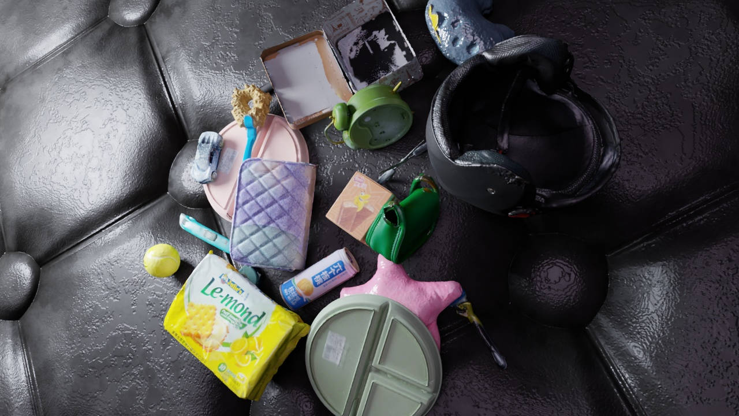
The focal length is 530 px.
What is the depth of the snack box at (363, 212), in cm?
90.2
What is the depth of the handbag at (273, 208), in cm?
94.1
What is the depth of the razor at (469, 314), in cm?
83.9
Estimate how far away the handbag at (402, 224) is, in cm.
85.4
